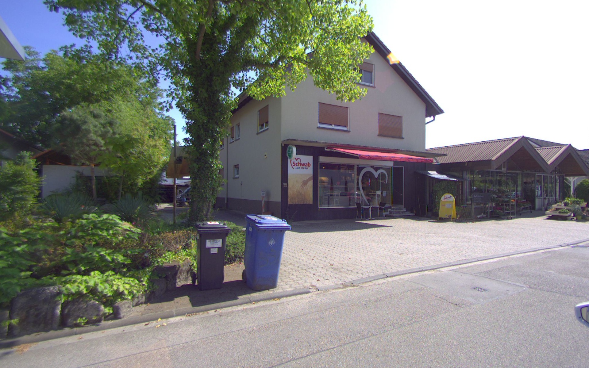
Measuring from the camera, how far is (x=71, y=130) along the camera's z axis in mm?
15786

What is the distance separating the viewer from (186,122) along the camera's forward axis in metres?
7.93

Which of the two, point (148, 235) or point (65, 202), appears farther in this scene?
point (65, 202)

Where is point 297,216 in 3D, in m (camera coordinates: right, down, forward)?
(0.02, 1.39, 14.47)

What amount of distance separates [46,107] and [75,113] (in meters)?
9.65

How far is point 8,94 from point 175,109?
27203 mm

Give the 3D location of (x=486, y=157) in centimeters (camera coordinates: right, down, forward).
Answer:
(1056, -154, 1676)

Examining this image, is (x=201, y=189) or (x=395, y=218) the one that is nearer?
(x=201, y=189)

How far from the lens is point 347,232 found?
11.0 m

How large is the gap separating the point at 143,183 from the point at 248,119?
724cm

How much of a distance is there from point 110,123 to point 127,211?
12960 mm

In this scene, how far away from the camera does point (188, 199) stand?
24.7 ft

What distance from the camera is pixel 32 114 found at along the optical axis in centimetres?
2161

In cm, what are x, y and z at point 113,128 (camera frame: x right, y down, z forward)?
(-1017, -305, 1673)

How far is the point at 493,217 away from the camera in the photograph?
1645cm

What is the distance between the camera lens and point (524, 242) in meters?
9.42

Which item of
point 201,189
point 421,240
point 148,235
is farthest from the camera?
point 421,240

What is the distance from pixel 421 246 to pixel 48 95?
28.1 m

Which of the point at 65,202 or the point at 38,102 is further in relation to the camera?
the point at 38,102

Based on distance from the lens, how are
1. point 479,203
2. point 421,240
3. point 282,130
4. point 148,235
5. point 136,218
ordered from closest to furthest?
point 148,235 → point 136,218 → point 421,240 → point 282,130 → point 479,203

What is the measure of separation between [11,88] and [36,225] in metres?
30.1

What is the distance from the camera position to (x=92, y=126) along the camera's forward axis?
15.7m

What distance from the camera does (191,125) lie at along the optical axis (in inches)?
291
